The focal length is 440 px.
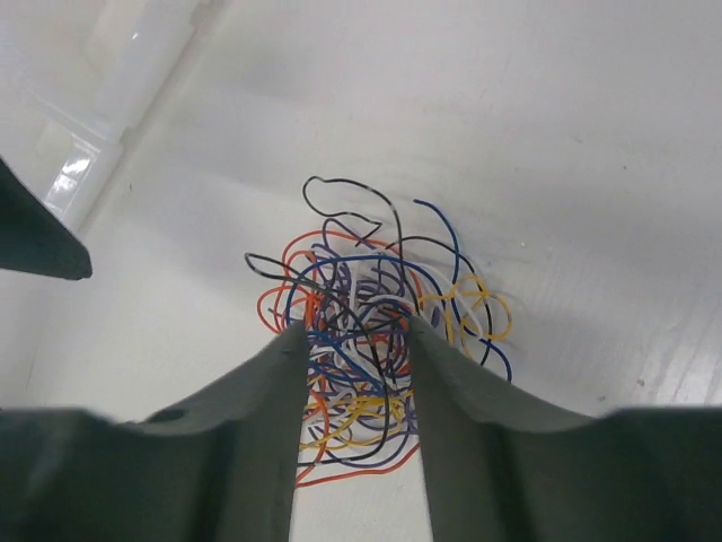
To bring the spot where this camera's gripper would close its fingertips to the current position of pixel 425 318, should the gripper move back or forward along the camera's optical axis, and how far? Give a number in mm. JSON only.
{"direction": "forward", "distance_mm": 89}

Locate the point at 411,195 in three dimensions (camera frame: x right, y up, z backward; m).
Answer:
(0.030, 0.046, -0.250)

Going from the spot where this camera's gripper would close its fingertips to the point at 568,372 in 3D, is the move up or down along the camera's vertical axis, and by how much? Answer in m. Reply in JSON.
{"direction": "down", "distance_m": 0.025}

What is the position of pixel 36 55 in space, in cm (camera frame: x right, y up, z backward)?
(-26.5, 18.5, -37.1)

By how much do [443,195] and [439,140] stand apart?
0.032 m

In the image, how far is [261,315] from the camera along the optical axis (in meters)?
0.302

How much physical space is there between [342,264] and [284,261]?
4.7 centimetres

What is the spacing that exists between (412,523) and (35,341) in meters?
0.415

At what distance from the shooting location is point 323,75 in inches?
11.48

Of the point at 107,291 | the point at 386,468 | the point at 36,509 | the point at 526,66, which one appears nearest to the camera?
the point at 36,509

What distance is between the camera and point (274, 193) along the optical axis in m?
0.303

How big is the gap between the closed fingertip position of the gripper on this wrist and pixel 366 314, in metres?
0.101

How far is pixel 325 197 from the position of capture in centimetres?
28.1

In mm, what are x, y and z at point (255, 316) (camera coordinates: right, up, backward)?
(-70, -26, -304)

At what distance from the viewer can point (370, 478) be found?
10.01 inches

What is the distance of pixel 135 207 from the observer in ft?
1.261

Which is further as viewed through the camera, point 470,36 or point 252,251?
point 252,251

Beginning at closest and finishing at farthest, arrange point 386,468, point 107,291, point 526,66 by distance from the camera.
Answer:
1. point 526,66
2. point 386,468
3. point 107,291

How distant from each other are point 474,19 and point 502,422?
24.6 centimetres

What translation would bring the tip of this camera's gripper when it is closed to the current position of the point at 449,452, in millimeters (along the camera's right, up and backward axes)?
(18, -14, 69)

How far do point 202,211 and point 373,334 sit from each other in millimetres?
178

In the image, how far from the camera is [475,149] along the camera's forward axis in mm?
234

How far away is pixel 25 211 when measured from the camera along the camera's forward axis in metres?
0.184

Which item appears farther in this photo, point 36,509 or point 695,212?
point 695,212

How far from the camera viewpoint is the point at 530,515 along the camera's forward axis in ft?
0.171

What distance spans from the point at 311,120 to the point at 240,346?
0.159 metres

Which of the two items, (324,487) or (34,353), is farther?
(34,353)
